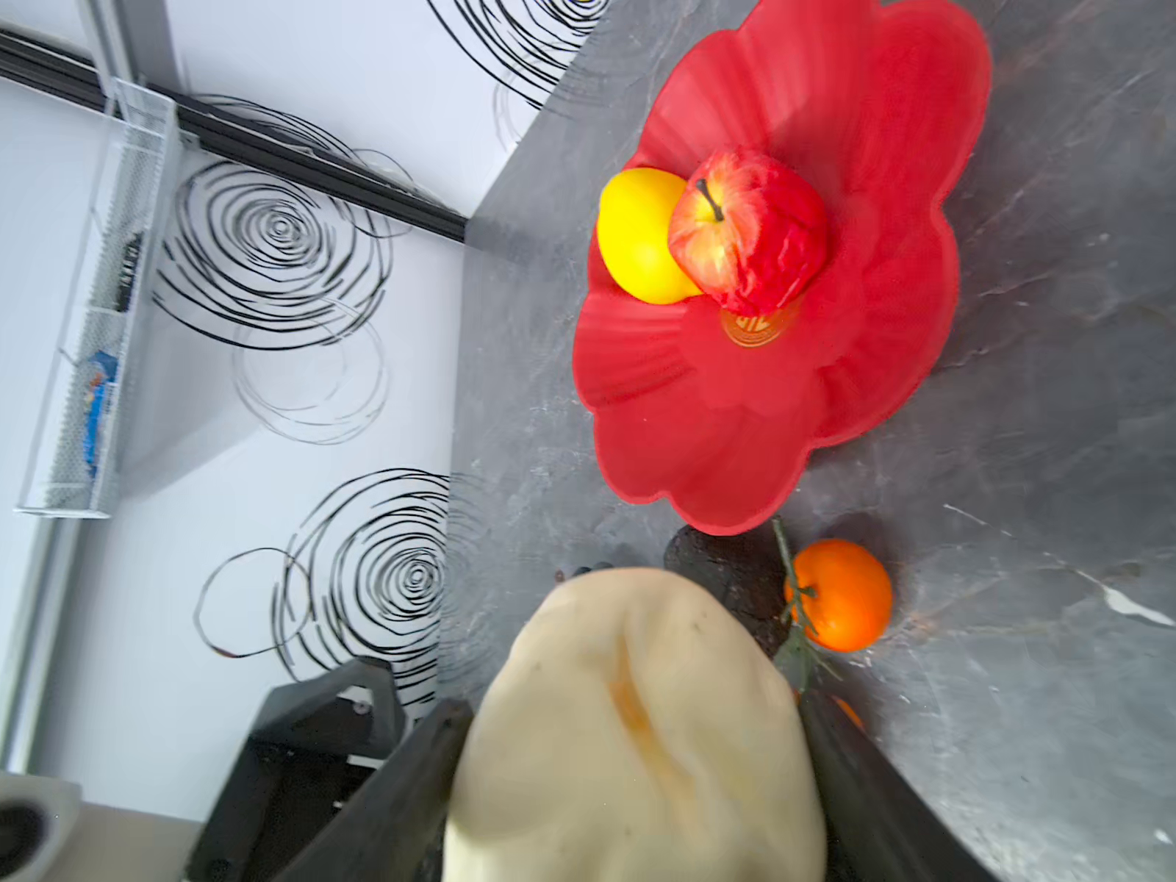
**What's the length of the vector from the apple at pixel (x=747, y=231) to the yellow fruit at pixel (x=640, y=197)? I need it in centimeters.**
I'd say 9.1cm.

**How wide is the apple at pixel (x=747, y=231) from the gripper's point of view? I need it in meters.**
About 0.074m across.

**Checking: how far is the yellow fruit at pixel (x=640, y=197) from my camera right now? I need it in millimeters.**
Close to 283mm.

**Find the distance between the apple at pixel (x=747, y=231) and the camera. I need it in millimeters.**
Approximately 218mm.

